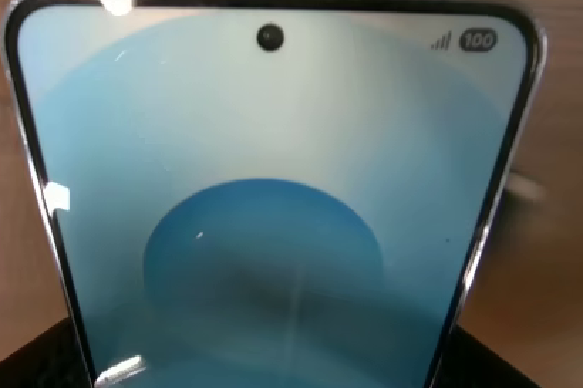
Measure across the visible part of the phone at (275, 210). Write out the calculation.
Real span ≈ 6.7 cm
Opposite edges: (41, 210), (492, 210)
Span in the image = 492 - 41 = 451 px
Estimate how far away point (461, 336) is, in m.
0.083
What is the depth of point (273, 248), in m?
0.070
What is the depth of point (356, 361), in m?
0.081
